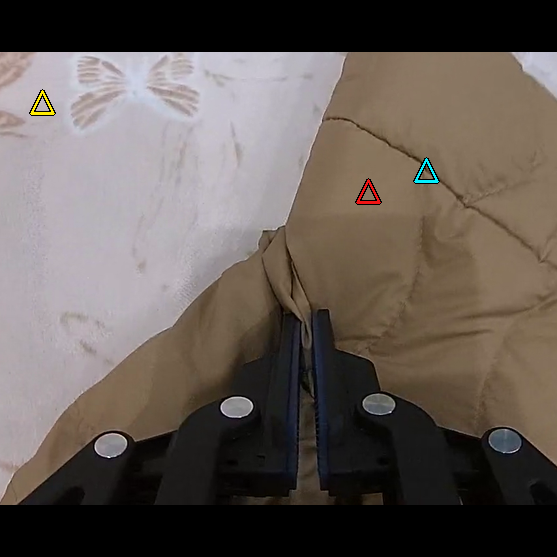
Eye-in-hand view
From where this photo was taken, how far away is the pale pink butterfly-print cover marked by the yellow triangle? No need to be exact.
14 cm
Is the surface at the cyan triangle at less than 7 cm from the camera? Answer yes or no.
no
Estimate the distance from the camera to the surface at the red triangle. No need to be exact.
13 cm
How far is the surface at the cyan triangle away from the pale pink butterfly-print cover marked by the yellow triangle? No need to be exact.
16 cm
